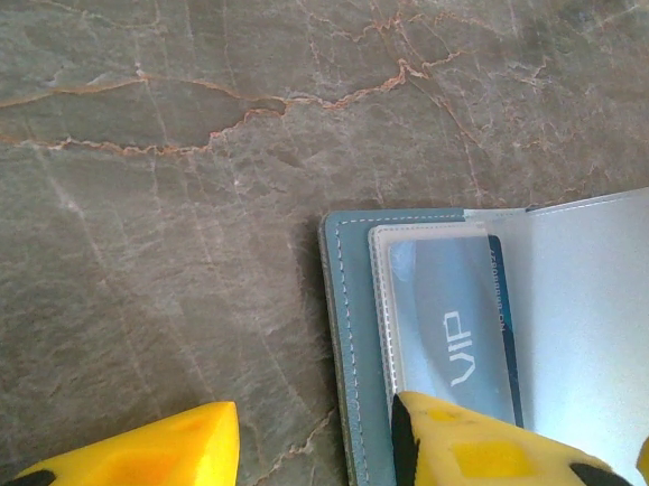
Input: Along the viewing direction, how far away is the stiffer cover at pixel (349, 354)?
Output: 4.3 inches.
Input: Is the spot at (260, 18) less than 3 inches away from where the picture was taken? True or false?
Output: False.
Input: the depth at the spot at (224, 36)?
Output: 4.4 inches.
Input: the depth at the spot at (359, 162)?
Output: 5.2 inches.
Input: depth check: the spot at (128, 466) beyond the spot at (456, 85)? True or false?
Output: False.
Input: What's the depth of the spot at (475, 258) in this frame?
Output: 5.4 inches.
